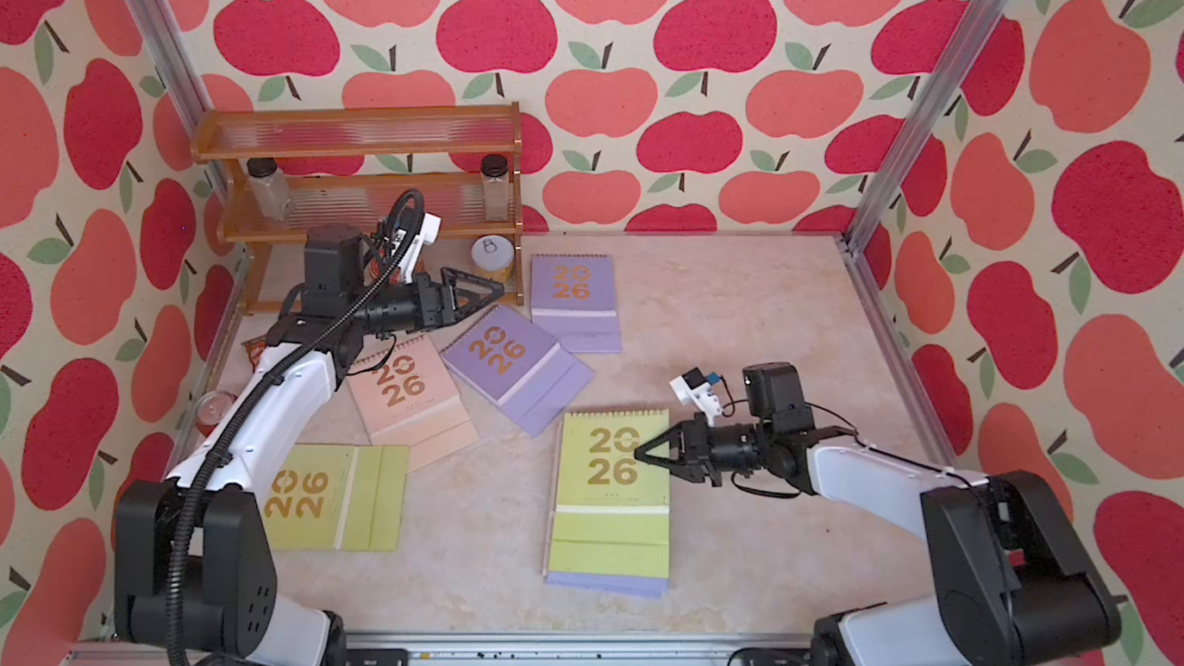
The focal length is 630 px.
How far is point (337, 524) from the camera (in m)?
0.87
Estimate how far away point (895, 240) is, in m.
1.16
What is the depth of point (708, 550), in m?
0.86
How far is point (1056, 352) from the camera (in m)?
0.80
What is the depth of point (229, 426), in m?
0.49
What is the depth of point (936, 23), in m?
0.94
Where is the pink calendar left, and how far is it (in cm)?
(408, 398), 99.3 cm
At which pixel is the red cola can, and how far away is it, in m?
(211, 405), 0.868 m
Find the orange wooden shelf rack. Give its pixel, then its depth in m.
(456, 171), 1.159 m
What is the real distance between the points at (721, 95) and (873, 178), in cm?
35.9
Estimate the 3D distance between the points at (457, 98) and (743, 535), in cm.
79.8
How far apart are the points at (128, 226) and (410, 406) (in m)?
0.47
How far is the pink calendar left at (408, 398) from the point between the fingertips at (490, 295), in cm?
30.1
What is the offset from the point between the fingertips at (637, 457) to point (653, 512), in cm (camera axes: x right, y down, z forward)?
0.8, 5.3, -5.9
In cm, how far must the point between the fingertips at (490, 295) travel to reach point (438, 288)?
9.8
